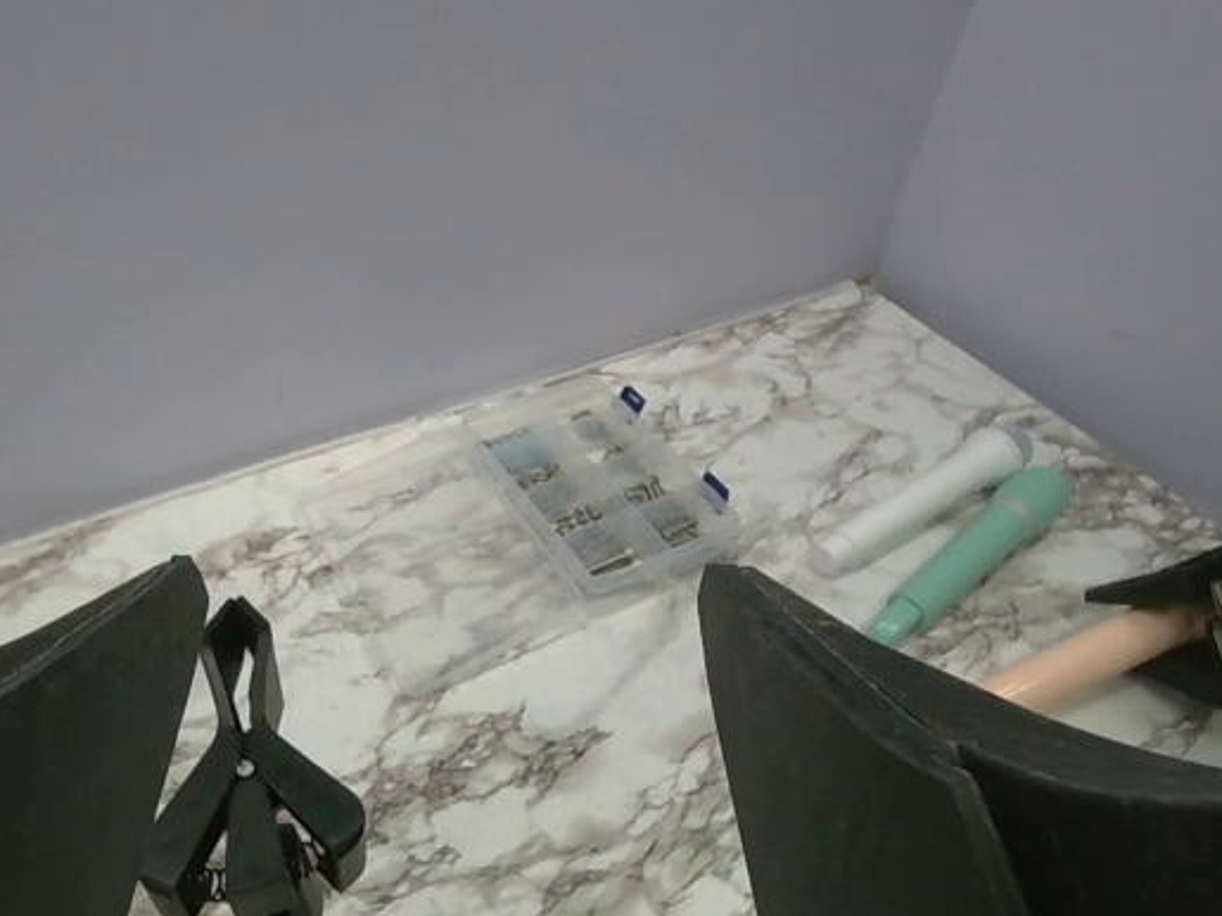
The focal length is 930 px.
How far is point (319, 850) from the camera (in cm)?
21.7
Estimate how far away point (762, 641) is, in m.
0.12
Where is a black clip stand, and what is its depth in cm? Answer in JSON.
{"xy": [293, 824], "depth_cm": 22.1}
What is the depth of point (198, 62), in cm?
54.0
